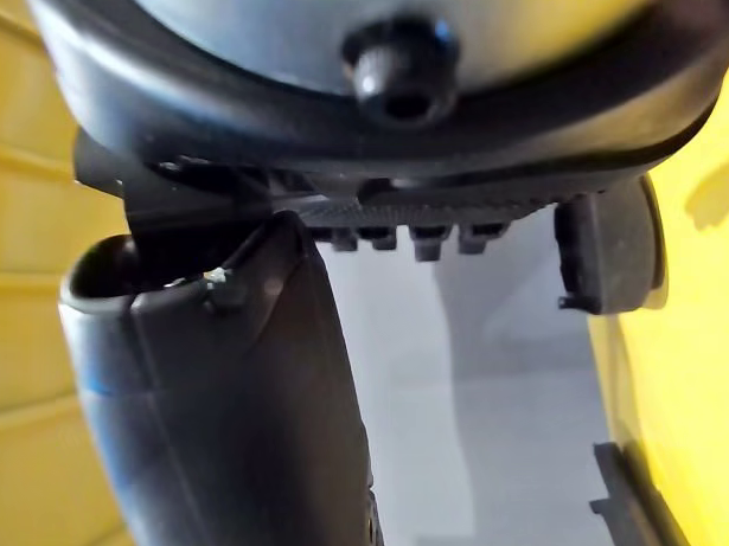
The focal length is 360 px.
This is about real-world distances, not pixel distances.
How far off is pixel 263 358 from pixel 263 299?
1.0 cm

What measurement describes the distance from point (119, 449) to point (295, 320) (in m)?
0.036

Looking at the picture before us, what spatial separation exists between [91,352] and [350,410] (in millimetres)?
54

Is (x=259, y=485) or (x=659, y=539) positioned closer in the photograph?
(x=259, y=485)

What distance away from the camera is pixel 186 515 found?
2.40 inches

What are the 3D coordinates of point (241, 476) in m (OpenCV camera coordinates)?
(-0.021, 0.035, 0.061)

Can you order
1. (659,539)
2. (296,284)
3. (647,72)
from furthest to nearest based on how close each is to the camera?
(659,539)
(296,284)
(647,72)

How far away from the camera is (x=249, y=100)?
5.1cm

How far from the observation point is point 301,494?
6.8 centimetres

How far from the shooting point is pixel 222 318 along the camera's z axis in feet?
0.187

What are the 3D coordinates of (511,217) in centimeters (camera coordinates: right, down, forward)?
(3.5, -1.3, 8.5)

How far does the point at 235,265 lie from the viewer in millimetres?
61

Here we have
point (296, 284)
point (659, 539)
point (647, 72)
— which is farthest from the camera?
point (659, 539)

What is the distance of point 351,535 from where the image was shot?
0.080m

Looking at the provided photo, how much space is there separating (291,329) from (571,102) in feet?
0.194

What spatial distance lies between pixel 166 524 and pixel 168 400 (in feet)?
0.080

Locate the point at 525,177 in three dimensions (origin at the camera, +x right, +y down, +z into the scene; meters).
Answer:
(0.029, -0.017, 0.064)

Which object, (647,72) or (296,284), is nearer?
(647,72)

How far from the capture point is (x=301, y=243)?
0.244 ft

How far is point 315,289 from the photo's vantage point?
0.252ft

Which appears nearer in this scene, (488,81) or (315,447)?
(488,81)

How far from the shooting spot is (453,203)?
76mm
